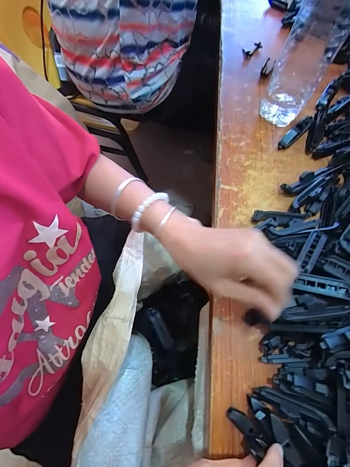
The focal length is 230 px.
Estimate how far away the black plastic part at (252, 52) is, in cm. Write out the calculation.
Edge pixels: (242, 54), (262, 45)
True size ≈ 4.2 cm
Size in pixels = sqrt((262 - 242)^2 + (54 - 45)^2) = 22 px
Distance from the camera = focal length * true size / size in pixels = 230 * 4.2 / 22 = 43.9 cm
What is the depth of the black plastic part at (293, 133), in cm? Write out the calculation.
Edge pixels: (277, 149), (313, 117)
True size ≈ 7.8 cm
Size in pixels = sqrt((313 - 277)^2 + (149 - 117)^2) = 48 px
Distance from the camera = focal length * true size / size in pixels = 230 * 7.8 / 48 = 37.4 cm
